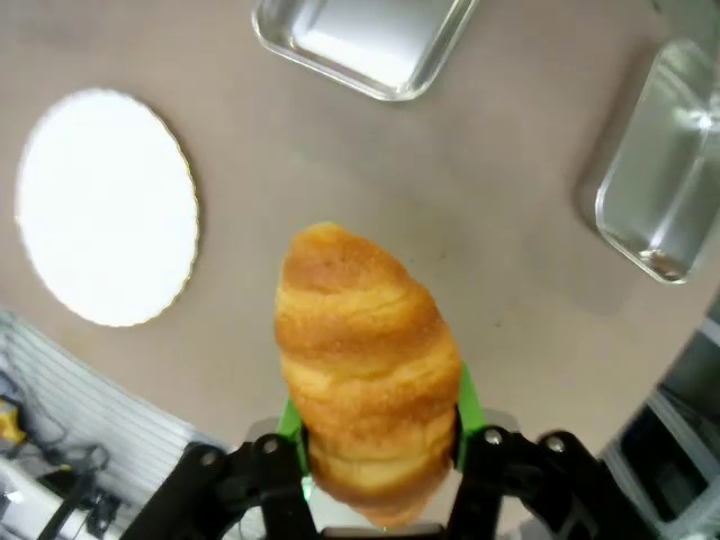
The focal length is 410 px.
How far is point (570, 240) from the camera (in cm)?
31.1
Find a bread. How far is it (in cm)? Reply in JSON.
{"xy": [371, 359], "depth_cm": 10.8}
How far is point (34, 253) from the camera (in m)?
0.327
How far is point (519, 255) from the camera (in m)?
0.319
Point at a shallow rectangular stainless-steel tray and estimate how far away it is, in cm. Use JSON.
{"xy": [384, 47], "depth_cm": 27.0}
